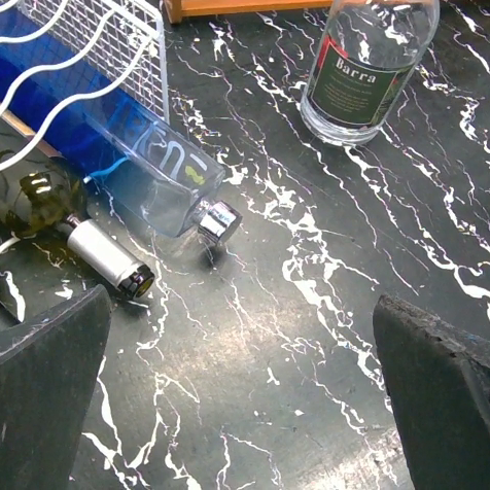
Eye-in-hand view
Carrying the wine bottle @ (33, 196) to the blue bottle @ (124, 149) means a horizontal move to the right in the frame.
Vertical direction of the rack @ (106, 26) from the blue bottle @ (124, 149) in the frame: up
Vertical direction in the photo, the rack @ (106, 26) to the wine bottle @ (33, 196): down.
